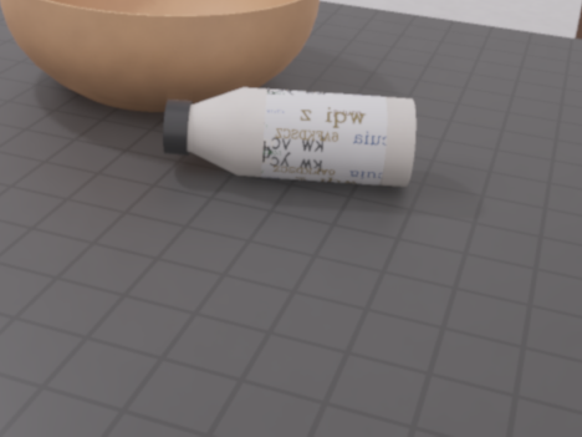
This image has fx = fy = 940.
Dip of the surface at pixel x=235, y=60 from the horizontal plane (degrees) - 75°
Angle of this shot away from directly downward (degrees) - 61°
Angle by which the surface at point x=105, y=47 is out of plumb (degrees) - 10°
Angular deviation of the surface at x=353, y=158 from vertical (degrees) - 2°
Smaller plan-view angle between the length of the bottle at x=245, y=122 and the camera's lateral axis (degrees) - 1°
